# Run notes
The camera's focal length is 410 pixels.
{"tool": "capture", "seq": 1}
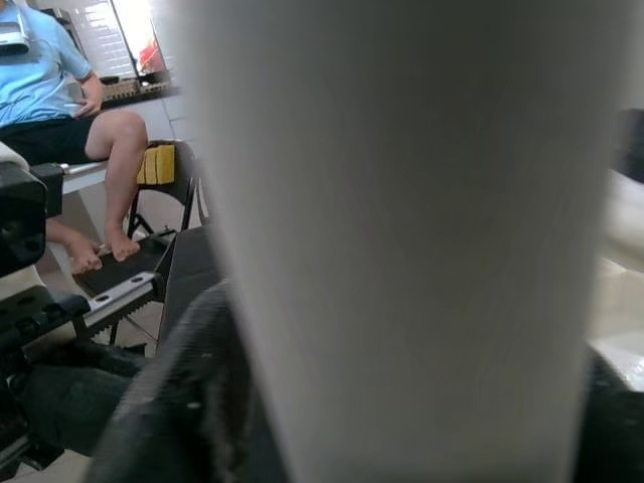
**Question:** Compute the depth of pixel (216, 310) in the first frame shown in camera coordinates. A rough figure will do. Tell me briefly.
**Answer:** I'd estimate 8 cm.

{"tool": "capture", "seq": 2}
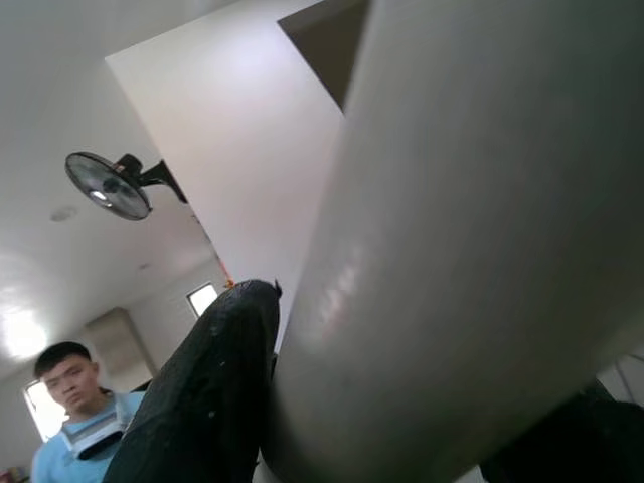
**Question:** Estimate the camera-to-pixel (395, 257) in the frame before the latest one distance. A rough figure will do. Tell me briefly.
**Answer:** That's 5 cm.

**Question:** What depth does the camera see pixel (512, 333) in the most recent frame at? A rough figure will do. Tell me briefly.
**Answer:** Roughly 5 cm from the viewpoint.

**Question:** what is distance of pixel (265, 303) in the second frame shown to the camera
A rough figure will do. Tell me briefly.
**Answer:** Looks like 8 cm.

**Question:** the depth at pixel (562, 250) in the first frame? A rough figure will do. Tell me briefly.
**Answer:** 5 cm, roughly.

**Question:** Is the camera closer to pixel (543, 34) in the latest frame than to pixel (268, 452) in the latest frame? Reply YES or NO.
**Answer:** YES

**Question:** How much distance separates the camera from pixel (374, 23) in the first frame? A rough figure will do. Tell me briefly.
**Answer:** I'd estimate 4 cm.

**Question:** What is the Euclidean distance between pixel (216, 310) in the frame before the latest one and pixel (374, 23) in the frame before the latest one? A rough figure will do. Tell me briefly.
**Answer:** It comes to 5 cm.

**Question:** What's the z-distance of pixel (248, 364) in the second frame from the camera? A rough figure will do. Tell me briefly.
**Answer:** Roughly 6 cm.

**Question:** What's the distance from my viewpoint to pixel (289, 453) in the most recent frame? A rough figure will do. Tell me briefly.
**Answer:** 6 cm or so.

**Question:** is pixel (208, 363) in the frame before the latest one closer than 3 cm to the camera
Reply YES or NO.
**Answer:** NO

